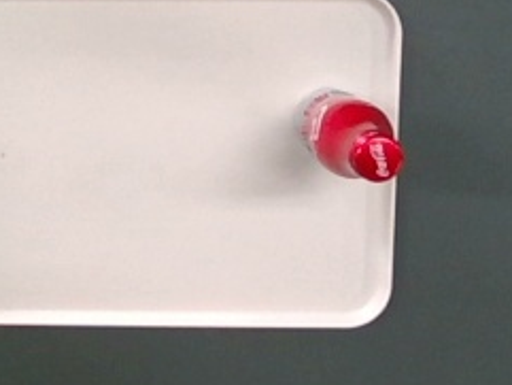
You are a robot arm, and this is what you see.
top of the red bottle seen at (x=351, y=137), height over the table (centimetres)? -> 17.9 cm.
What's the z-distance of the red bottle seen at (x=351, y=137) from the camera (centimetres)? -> 49.0 cm.
